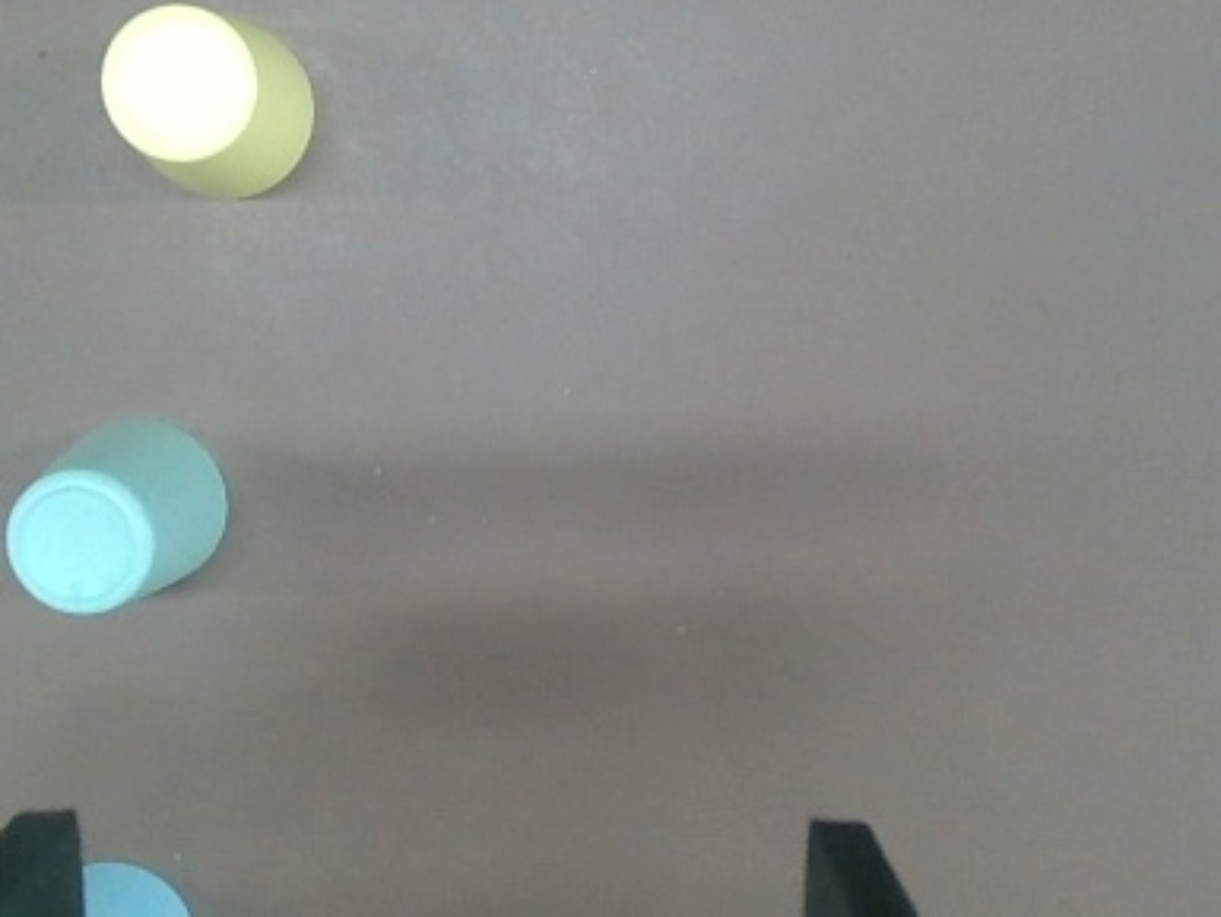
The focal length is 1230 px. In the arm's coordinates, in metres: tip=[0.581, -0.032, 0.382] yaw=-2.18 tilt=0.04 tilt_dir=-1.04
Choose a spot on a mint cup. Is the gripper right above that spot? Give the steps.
Mint cup: pixel (115, 518)
Spot straight below the gripper: (491, 465)
Gap right in the image ≈ -0.140 m
Gap up in the image ≈ -0.007 m
Image right, in the arm's axes = (cos(yaw), sin(yaw)) = (cos(-2.18), sin(-2.18)) = (-0.572, -0.820)
Image up, in the arm's axes = (-sin(yaw), cos(yaw)) = (0.820, -0.572)
Move = gap right × image right + gap up × image up = -0.140 × (-0.572, -0.820) + (-0.007) × (0.820, -0.572) = (0.074, 0.119) m
New position = tip + move = (0.581, -0.032) + (0.074, 0.119) = (0.655, 0.087) m
Distance to move = √(0.074² + 0.119²) = 0.140 m
Lined up (within 0.02 m)? 0.140 ≥ 0.02, so no
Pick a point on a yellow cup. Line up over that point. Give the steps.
Yellow cup: pixel (207, 99)
Spot straight below the gripper: (491, 465)
Gap right in the image ≈ -0.100 m
Gap up in the image ≈ 0.146 m
Image right, in the arm's axes = (cos(yaw), sin(yaw)) = (cos(-2.18), sin(-2.18)) = (-0.572, -0.820)
Image up, in the arm's axes = (-sin(yaw), cos(yaw)) = (0.820, -0.572)
Move = gap right × image right + gap up × image up = -0.100 × (-0.572, -0.820) + 0.146 × (0.820, -0.572) = (0.177, -0.002) m
New position = tip + move = (0.581, -0.032) + (0.177, -0.002) = (0.758, -0.034) m
Distance to move = √(0.177² + (-0.002)²) = 0.177 m
Lined up before the move (within 0.02 m)? 0.177 ≥ 0.02, so no
